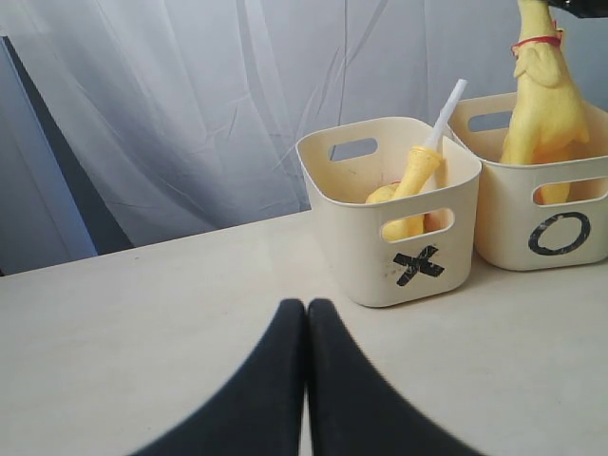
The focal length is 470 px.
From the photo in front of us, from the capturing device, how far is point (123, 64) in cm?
82.9

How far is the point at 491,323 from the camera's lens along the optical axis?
1.633 feet

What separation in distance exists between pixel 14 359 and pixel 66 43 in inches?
21.16

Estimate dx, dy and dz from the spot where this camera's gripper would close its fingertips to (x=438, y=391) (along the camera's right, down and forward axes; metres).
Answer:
(0.123, 0.139, 0.315)

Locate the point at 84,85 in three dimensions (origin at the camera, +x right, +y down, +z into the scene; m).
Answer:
(-0.400, -0.223, 0.863)

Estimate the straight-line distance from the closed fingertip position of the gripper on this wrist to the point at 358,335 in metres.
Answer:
0.410

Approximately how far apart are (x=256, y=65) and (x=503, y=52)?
17.75 inches

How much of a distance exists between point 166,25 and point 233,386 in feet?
2.657

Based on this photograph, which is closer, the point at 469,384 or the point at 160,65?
the point at 469,384

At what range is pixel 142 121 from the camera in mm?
888

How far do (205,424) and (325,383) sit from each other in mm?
22

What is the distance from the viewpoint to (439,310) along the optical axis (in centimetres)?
52.6

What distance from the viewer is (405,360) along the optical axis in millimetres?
472

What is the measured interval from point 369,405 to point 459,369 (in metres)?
0.425

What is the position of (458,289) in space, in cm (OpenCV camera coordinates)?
(18.3, 9.7, 55.3)

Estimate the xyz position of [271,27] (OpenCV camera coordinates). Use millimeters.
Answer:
(-52, -299, 781)

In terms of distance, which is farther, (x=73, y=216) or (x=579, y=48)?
(x=73, y=216)

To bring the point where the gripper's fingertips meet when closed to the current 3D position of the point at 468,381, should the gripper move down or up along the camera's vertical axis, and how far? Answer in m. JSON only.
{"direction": "down", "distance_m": 0.130}

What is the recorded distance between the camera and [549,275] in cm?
55.4

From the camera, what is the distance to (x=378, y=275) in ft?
1.672

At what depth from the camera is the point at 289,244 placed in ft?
2.287

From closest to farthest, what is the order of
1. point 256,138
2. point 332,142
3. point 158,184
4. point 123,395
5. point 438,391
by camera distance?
point 438,391 < point 123,395 < point 332,142 < point 256,138 < point 158,184

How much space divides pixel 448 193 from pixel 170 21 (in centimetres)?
56.2

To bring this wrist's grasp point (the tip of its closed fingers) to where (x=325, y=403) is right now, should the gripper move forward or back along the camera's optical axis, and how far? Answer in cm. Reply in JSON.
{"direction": "back", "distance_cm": 4.7}

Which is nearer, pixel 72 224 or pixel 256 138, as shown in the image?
pixel 256 138

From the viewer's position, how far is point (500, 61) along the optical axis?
87.0 centimetres

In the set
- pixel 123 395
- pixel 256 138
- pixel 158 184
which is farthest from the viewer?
pixel 158 184
